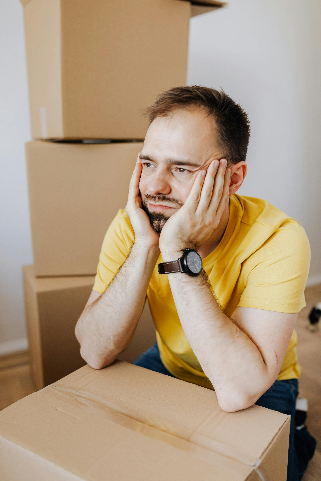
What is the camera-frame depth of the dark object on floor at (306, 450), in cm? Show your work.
Edge pixels: (300, 428), (300, 480)
Actual size across the view ≈ 16.6 cm
Apparent size = 480 - 428 = 52 px
Focal length ≈ 360 px
Depth = focal length · actual size / apparent size = 360 · 16.6 / 52 = 114.9 cm
